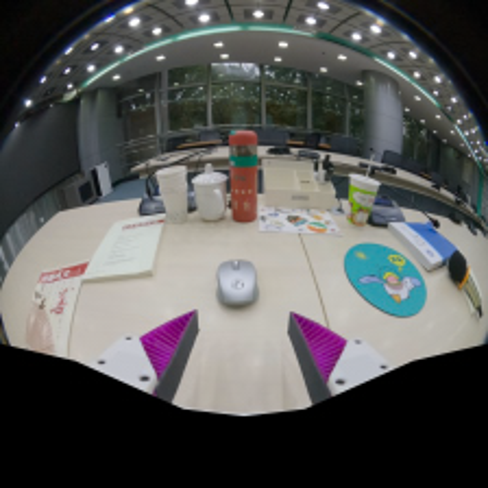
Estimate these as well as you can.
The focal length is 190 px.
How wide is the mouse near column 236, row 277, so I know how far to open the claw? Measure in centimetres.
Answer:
5.3 centimetres or so.
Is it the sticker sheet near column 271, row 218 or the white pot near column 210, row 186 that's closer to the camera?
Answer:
Should be the white pot.
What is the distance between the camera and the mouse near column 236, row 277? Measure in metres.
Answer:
It's 0.278 metres away.
